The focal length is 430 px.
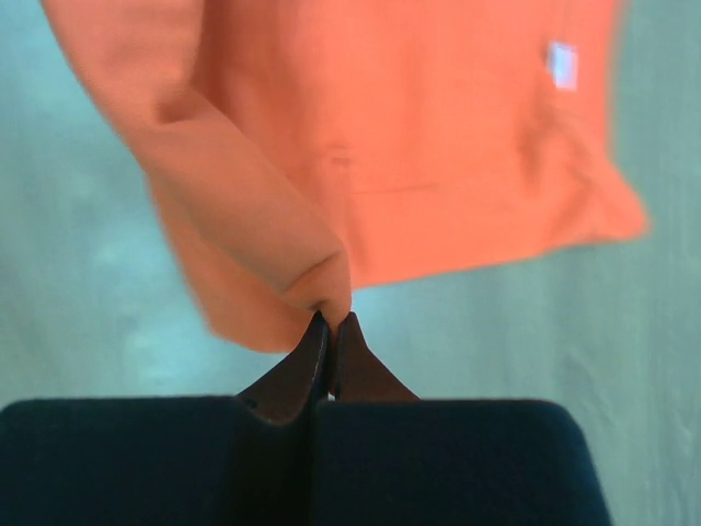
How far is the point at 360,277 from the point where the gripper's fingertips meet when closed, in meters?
0.10

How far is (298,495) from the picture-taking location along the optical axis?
61 mm

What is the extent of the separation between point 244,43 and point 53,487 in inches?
8.50

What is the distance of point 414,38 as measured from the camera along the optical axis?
0.22 m

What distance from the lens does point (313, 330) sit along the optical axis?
0.13 m

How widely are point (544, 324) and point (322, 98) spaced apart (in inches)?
8.25

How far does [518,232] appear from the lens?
267mm

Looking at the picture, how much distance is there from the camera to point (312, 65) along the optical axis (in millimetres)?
215

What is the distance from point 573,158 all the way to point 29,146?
29.2 centimetres

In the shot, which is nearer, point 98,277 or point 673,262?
point 98,277

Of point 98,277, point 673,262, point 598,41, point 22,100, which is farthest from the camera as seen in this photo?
point 673,262

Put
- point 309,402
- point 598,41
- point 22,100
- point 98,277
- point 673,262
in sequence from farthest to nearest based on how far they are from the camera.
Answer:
point 673,262
point 598,41
point 98,277
point 22,100
point 309,402

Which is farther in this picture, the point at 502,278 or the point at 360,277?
the point at 502,278

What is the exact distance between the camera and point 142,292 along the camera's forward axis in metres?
0.23

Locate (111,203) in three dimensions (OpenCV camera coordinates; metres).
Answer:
(-0.122, -0.032, 0.217)

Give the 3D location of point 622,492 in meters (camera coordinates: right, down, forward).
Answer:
(0.232, 0.194, 0.367)

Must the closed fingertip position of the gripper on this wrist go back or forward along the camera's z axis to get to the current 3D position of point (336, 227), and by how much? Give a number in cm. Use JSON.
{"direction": "forward", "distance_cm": 9.0}

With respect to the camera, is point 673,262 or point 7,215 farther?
point 673,262

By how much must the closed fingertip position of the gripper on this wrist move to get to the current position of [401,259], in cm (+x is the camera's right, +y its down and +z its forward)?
(3.4, -2.3, 10.6)

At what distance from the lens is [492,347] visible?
29.3 cm

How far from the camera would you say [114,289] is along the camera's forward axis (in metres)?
0.23

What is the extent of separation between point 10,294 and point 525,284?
0.970 feet

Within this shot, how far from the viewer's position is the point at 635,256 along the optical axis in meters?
0.30

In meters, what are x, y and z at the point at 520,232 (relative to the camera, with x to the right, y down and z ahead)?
(0.104, -0.021, 0.267)

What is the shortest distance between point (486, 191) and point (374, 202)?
0.226 ft

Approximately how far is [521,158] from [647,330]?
7.01 inches

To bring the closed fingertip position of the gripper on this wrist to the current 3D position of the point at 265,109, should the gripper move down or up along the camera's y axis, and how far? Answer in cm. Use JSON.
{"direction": "up", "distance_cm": 9.8}
